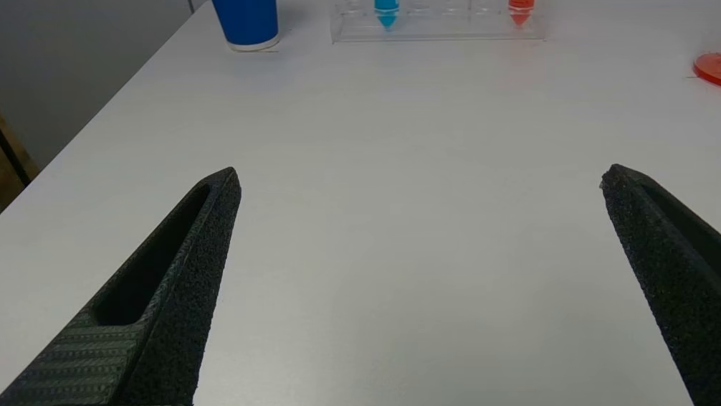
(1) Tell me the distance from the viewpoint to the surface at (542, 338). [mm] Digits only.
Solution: 231
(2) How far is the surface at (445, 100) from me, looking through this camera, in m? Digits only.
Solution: 0.412
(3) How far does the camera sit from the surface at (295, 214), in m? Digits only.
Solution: 0.313
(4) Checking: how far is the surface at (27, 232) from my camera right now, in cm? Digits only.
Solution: 32.1
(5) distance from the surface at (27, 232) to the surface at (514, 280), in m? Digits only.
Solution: 0.316
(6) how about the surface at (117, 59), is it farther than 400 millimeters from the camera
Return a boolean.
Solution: True
